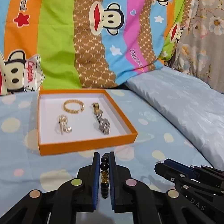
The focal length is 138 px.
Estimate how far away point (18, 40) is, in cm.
35.3
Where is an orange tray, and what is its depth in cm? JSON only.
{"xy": [86, 147], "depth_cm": 25.9}
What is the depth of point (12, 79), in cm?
36.5
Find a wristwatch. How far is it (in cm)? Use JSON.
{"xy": [102, 120], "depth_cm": 32.3}
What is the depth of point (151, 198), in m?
0.064
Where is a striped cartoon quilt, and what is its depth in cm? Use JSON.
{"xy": [59, 31], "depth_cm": 43.1}
